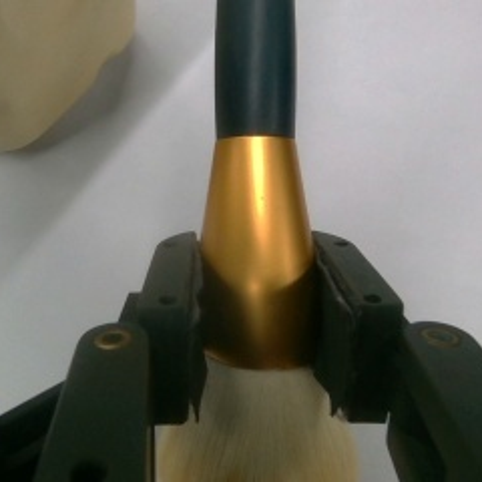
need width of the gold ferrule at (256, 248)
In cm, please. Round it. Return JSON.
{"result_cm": 2}
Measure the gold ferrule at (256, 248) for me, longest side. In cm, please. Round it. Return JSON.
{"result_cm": 4}
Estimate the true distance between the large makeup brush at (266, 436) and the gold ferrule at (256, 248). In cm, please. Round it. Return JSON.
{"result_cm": 3}
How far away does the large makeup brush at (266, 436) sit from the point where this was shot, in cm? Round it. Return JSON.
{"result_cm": 8}
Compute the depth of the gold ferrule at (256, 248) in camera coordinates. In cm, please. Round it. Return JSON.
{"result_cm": 8}
